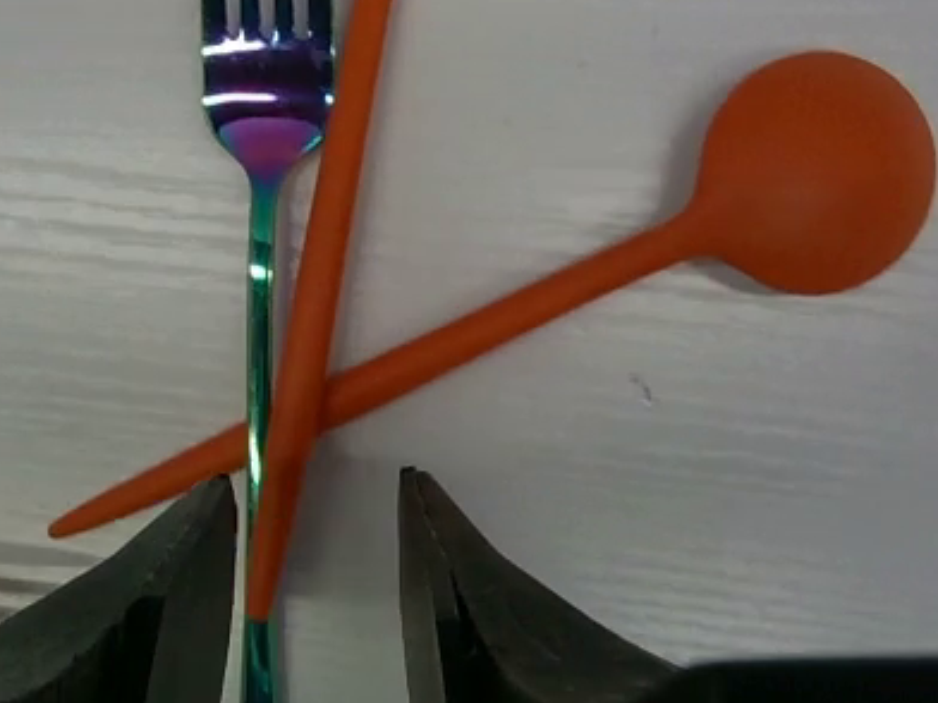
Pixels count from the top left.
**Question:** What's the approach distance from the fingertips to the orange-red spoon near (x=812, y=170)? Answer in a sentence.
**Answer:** Looking down the gripper's axis, the fingertips are behind the orange-red spoon near (x=812, y=170) by 46 millimetres.

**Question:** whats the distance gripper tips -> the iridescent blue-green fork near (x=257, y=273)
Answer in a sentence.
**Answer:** Distance from the claw tips to the iridescent blue-green fork near (x=257, y=273) is estimated at 46 millimetres.

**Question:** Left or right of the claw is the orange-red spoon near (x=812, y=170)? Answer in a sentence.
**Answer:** To line up with the orange-red spoon near (x=812, y=170), the gripper must shift right.

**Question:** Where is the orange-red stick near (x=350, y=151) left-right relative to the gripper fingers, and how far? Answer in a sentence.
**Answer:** To line the gripper up with the orange-red stick near (x=350, y=151), it needs to move 6 millimetres to the right.

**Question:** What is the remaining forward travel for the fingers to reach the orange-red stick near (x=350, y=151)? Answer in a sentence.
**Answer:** The gripper's remaining advance to be level with the orange-red stick near (x=350, y=151) is 57 millimetres.

